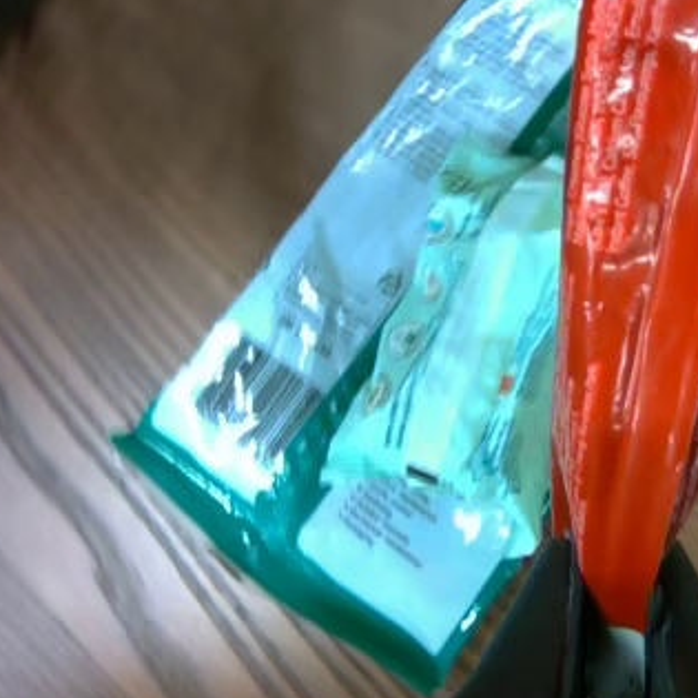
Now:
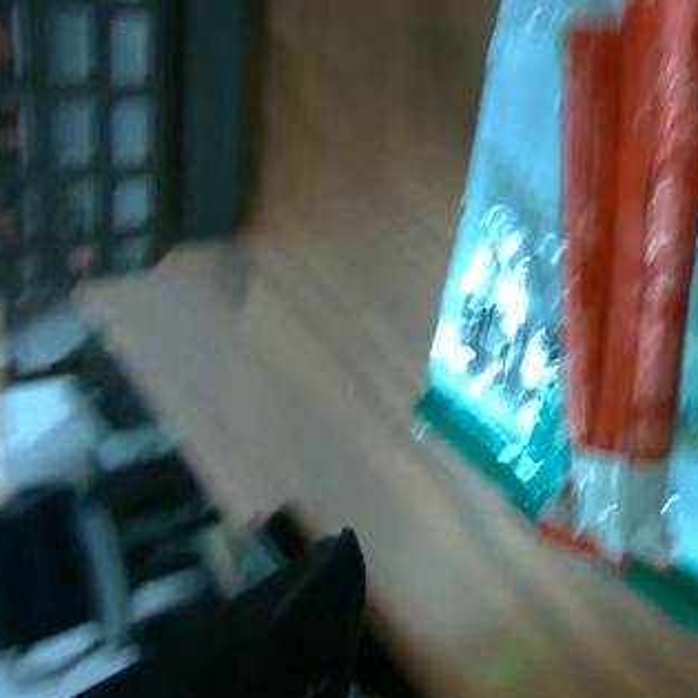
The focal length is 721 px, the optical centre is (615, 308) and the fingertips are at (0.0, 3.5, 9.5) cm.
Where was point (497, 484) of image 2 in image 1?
[197, 527]
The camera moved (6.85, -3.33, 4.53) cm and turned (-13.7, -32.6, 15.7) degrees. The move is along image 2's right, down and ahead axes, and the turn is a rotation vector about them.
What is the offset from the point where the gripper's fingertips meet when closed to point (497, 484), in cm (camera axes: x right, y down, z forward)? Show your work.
Same point in image 1: (197, 527)
Lens distortion: small
Without the rotation = (197, 527) rotated by (13.7, 32.6, -15.7) degrees = (690, 367)
Disparity in x = 690 - 497 = 193 px
Pixels from centre = 690 - 615 = 75 px
Depth = (focal length * move right - pixels from centre * move ahead) / disparity = (721 * 6.85 - 75 * 4.53) / 193 = (4938.85 - 339.75) / 193 = 4599.1 / 193 = 23.8 cm
Right of the camera = (x - centre x) * depth / focal length = (497 - 615) * 23.8 / 721 = -3.9 cm
Down from the camera = (y - centre y) * depth / focal length = (484 - 308) * 23.8 / 721 = 5.8 cm
Offset = (right, down, depth) - fingertips = (-3.9, 5.8, 23.8) - (0.0, 3.5, 9.5) = (-3.9, 2.3, 14.3) cm
Between the fingers? no
